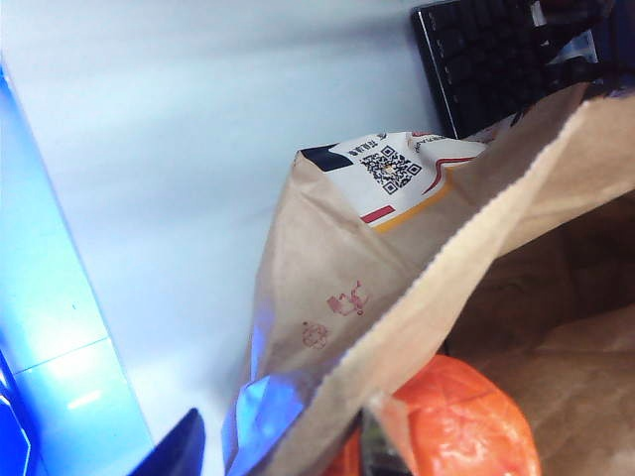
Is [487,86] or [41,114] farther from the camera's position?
[487,86]

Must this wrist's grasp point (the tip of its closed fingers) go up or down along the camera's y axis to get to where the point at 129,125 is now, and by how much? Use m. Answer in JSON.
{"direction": "up", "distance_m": 0.107}

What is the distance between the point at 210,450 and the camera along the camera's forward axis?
305 mm

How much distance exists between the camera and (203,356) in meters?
0.302

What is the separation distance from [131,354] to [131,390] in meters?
0.022

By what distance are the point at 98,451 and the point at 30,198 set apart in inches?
20.35

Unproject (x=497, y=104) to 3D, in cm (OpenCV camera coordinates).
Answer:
(15.5, -11.7, 40.3)

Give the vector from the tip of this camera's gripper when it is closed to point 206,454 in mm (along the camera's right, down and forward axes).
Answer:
(-69, 109, 208)

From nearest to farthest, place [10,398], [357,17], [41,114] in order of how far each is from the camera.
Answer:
[41,114] < [357,17] < [10,398]

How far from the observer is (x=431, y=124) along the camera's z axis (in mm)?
409

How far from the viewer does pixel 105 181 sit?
10.81 inches

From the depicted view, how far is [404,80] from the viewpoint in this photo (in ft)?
1.298

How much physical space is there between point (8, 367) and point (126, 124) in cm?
78.8

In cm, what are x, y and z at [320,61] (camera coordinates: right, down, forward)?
(-0.2, -13.7, 35.4)

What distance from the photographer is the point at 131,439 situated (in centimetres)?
94.3

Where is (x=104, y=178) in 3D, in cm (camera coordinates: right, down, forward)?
(-13.2, -3.5, 27.4)

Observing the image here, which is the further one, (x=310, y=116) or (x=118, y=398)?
(x=118, y=398)

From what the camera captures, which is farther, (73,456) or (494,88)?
(73,456)

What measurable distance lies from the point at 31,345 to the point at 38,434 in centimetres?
17.1

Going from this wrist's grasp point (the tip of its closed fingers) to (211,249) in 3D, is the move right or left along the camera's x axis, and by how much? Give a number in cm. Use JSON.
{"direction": "left", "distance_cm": 6.7}

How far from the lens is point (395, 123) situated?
15.34 inches

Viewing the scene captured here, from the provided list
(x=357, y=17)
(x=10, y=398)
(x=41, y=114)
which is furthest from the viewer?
(x=10, y=398)

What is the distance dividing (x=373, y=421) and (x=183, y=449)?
0.036 metres

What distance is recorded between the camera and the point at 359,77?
372 mm

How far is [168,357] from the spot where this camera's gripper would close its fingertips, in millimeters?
218

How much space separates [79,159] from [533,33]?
1.318ft

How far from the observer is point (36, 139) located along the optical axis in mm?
257
